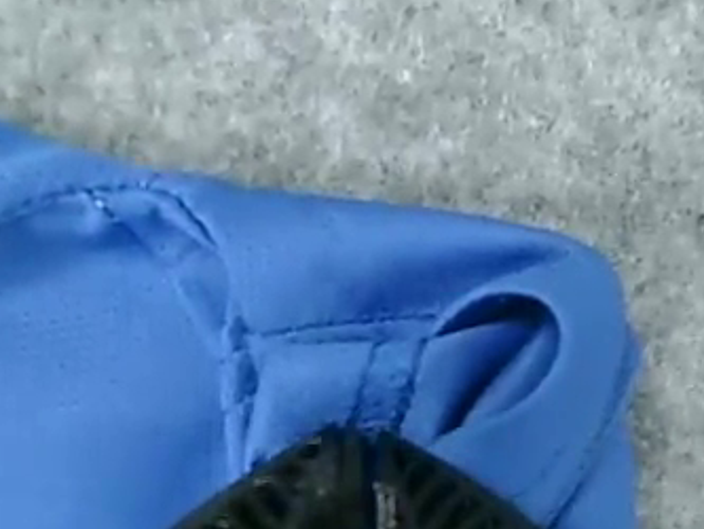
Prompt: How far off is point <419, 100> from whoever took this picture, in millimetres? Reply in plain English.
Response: From the lens, point <419, 100> is about 140 millimetres away.

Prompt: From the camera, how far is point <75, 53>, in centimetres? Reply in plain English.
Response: Point <75, 53> has a depth from the camera of 13.5 centimetres.

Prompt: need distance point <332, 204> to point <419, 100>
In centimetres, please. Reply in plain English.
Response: The direct distance between point <332, 204> and point <419, 100> works out to 2.1 centimetres.

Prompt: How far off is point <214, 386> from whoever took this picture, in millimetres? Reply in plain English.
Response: The distance from the camera to point <214, 386> is 131 millimetres.

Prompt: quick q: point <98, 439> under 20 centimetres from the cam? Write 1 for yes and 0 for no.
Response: 1

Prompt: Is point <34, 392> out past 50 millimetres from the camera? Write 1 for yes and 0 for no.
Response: 1

